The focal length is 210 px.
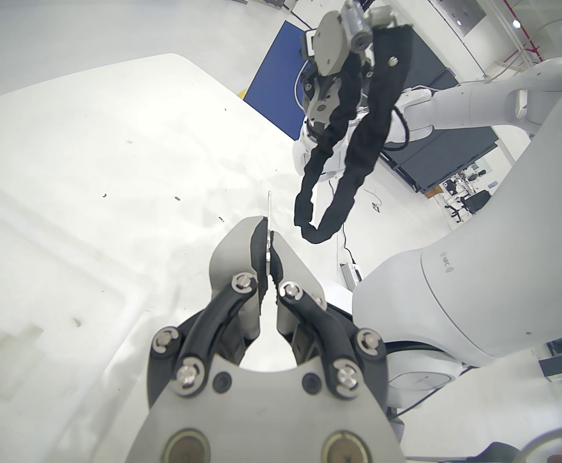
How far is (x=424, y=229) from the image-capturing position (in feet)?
11.183

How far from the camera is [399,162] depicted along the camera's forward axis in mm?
3990

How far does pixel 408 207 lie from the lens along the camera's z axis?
11.519 ft

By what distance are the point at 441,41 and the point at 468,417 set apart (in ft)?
22.300

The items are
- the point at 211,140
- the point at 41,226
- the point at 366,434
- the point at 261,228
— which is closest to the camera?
the point at 366,434

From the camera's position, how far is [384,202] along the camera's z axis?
3001mm

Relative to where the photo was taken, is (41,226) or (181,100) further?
(181,100)

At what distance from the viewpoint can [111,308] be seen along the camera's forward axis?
0.195 m

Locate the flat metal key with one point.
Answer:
[269,205]

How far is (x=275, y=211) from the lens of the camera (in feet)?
1.595

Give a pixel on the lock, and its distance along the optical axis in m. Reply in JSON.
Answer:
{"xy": [358, 27], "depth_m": 0.155}

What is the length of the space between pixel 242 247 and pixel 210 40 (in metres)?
3.556

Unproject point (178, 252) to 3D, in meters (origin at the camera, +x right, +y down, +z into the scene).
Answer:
(-0.132, 0.026, 0.305)

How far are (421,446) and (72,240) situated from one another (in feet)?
7.130

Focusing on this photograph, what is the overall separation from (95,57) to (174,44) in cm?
100.4

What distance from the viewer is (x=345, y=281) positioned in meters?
1.522

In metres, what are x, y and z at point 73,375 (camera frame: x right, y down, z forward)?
(-0.161, 0.116, 0.157)

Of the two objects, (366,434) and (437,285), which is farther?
(437,285)

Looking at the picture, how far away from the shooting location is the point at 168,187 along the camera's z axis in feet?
1.164
